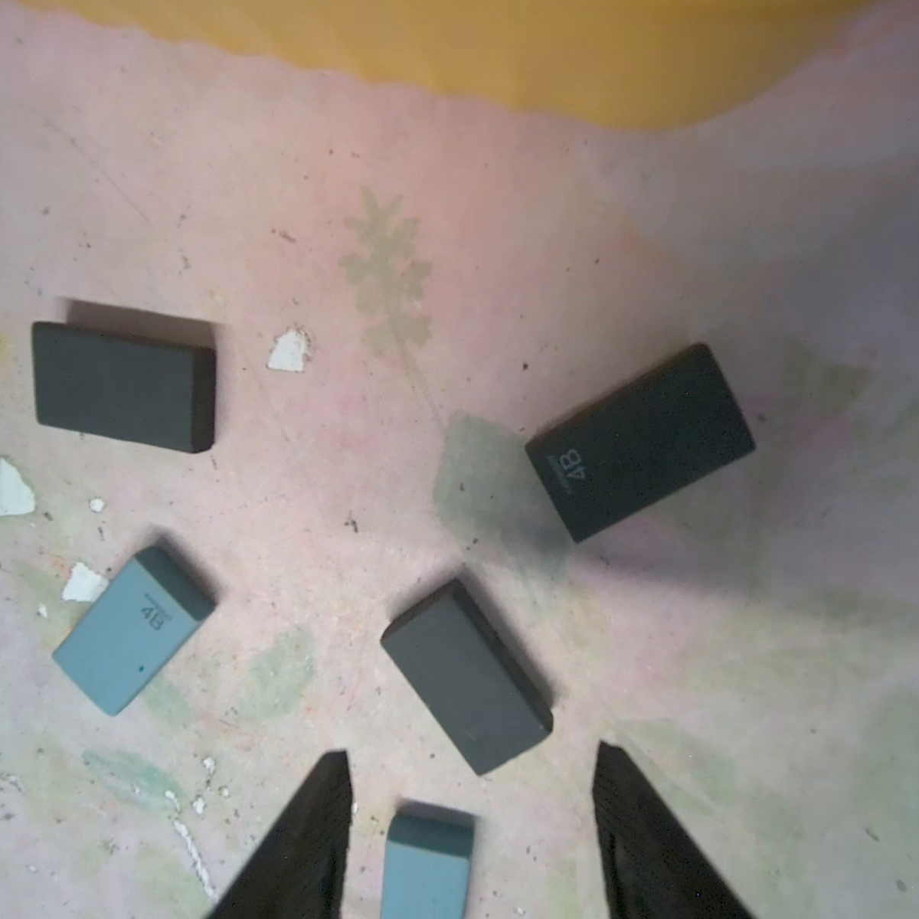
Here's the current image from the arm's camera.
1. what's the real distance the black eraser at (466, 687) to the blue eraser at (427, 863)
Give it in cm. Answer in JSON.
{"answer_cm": 5.4}
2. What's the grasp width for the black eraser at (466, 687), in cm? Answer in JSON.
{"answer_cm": 2.6}
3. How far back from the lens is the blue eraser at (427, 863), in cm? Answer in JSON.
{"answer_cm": 14.7}
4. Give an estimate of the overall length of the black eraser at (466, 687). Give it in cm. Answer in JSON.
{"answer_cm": 4.6}
